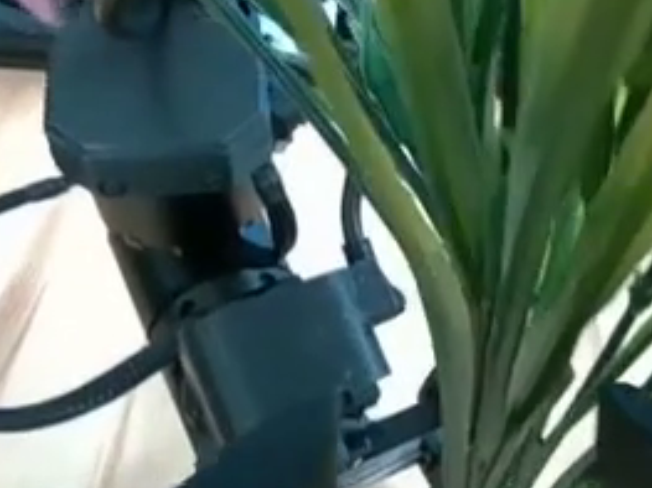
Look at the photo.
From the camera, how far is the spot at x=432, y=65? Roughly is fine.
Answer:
9 cm
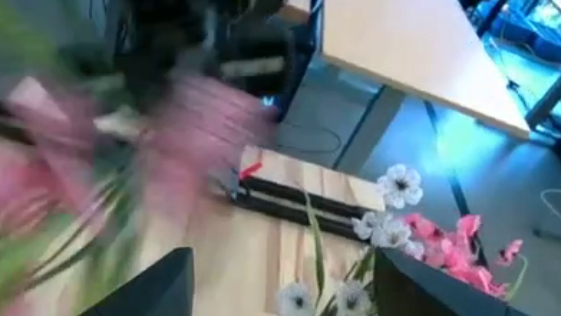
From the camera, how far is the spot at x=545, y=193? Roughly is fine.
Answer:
309 cm
